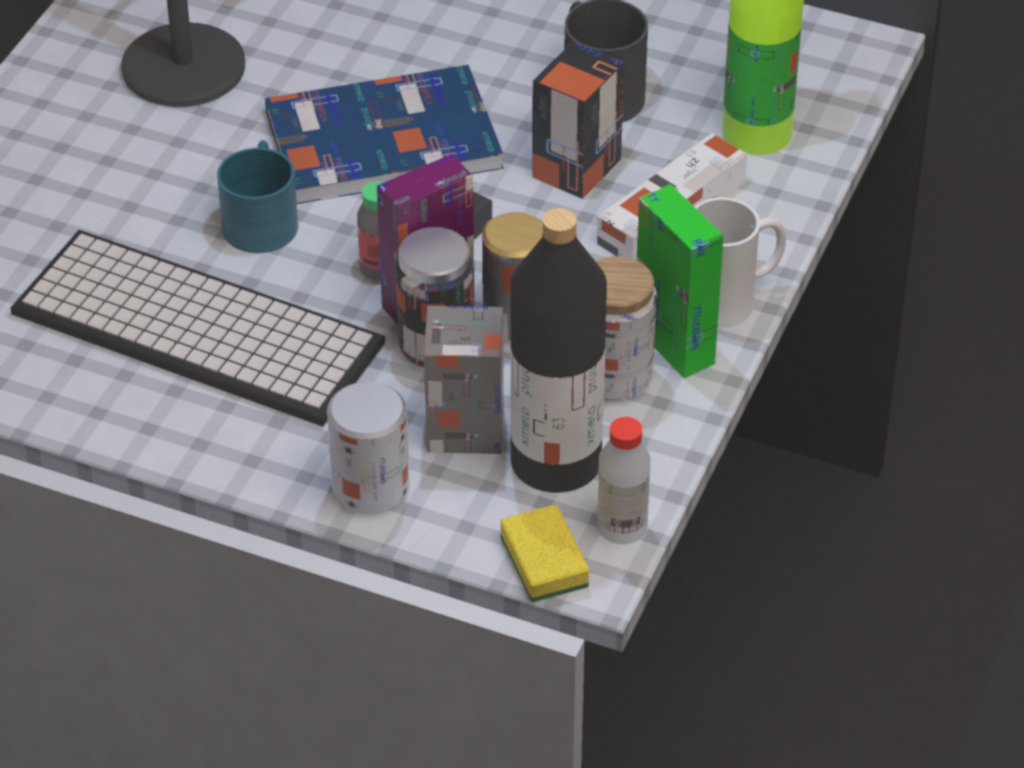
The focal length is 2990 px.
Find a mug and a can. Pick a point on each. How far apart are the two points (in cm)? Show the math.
Mug: at (258, 199), depth ≈ 303.0 cm
Can: at (368, 447), depth ≈ 275.8 cm
Gap in the image plane ≈ 27.5 cm
Depth gap = 303.0 - 275.8 = 27.2 cm
Total distance = √(gap in the image plane² + depth gap²) = √(27.5² + 27.2²) = 38.7 cm
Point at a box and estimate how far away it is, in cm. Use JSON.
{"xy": [681, 277], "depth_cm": 287.0}
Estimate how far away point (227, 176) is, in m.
3.085
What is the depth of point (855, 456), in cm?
383.3
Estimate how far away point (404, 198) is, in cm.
289.3
